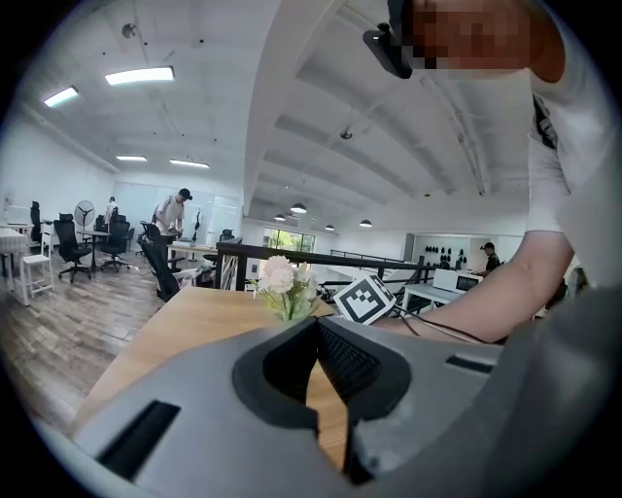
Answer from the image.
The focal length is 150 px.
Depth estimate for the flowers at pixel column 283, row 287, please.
The flowers at pixel column 283, row 287 sits about 0.8 ft away.
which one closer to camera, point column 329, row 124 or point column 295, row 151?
It looks like point column 329, row 124 is nearer.
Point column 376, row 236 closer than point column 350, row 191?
no
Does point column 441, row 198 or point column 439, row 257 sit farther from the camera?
Point column 439, row 257, by depth.
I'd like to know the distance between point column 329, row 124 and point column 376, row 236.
Just about 16.4 ft.
